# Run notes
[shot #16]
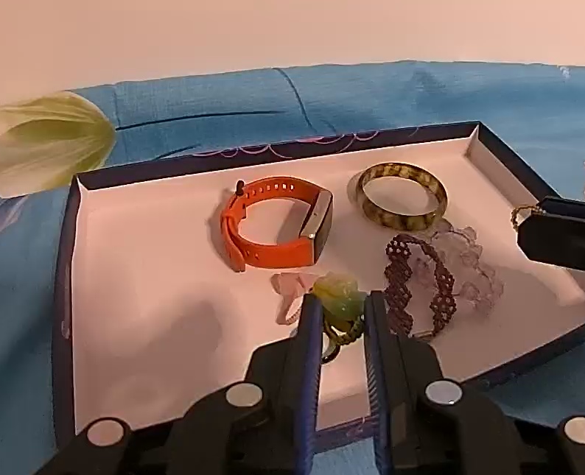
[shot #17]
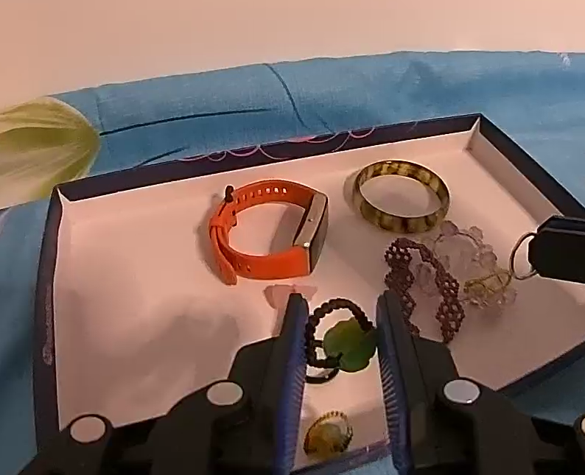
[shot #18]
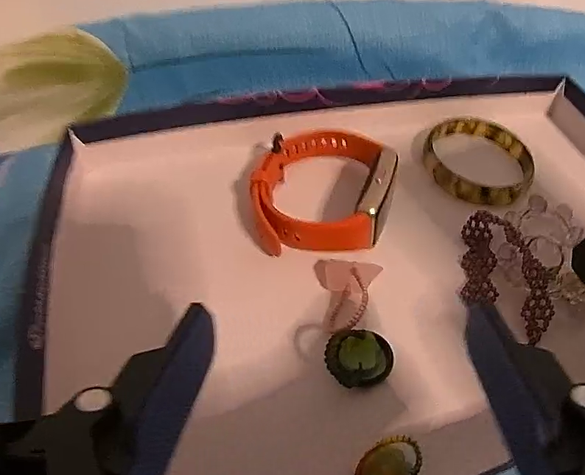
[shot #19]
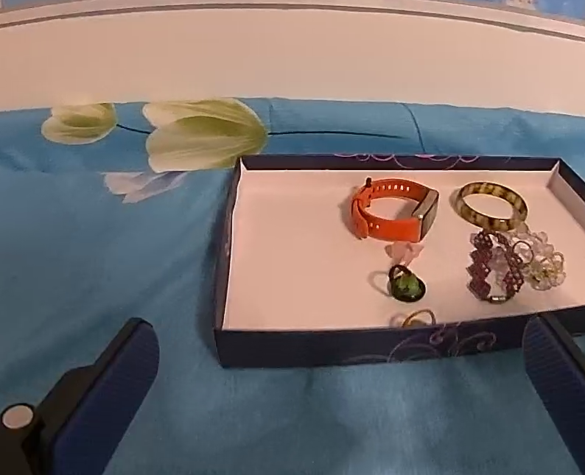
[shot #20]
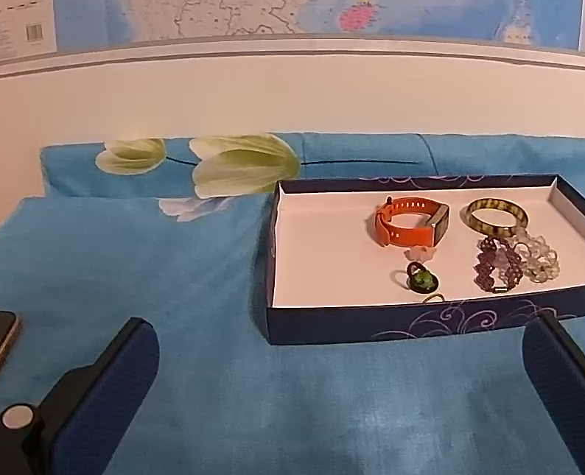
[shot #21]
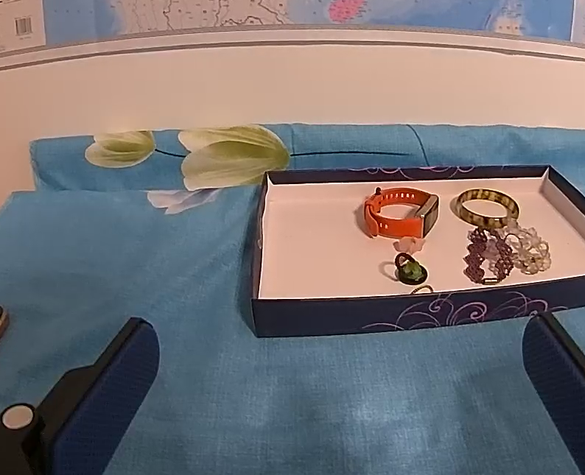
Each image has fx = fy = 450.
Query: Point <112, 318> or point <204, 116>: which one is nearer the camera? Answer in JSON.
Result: {"value": "point <112, 318>"}
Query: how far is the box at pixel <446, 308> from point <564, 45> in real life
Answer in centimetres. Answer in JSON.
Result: {"value_cm": 38.9}
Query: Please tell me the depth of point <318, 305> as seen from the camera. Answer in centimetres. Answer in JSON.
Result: {"value_cm": 27.1}
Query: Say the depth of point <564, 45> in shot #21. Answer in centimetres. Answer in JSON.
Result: {"value_cm": 43.6}
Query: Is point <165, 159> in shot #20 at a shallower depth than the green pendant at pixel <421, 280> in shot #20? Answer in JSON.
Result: {"value": false}
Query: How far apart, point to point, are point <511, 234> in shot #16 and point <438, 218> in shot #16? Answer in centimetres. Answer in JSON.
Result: {"value_cm": 5.2}
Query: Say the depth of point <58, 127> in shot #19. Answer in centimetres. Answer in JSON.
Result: {"value_cm": 42.3}
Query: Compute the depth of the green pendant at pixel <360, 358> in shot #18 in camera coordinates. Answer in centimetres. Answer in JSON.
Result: {"value_cm": 15.3}
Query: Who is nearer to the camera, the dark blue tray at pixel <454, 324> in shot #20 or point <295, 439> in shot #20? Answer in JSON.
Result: {"value": "point <295, 439> in shot #20"}
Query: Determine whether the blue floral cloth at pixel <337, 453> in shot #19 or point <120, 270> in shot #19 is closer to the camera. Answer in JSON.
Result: {"value": "blue floral cloth at pixel <337, 453> in shot #19"}
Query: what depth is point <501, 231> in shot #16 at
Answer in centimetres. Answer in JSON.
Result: {"value_cm": 27.8}
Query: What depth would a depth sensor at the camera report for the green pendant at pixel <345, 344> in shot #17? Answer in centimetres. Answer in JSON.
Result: {"value_cm": 12.2}
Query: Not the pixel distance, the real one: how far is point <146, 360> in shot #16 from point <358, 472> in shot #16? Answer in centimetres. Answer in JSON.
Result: {"value_cm": 10.9}
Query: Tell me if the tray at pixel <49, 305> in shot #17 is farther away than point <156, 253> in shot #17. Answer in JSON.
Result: {"value": false}
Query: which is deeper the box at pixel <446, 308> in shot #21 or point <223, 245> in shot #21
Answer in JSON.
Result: {"value": "point <223, 245> in shot #21"}
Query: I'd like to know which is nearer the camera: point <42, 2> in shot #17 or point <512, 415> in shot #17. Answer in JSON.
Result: {"value": "point <512, 415> in shot #17"}
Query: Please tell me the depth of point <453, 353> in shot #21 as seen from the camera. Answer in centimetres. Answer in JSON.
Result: {"value_cm": 26.5}
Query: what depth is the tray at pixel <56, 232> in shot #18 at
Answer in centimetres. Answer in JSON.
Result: {"value_cm": 17.5}
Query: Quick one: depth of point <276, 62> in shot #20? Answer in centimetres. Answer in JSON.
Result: {"value_cm": 46.6}
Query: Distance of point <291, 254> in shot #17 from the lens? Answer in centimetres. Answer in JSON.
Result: {"value_cm": 22.3}
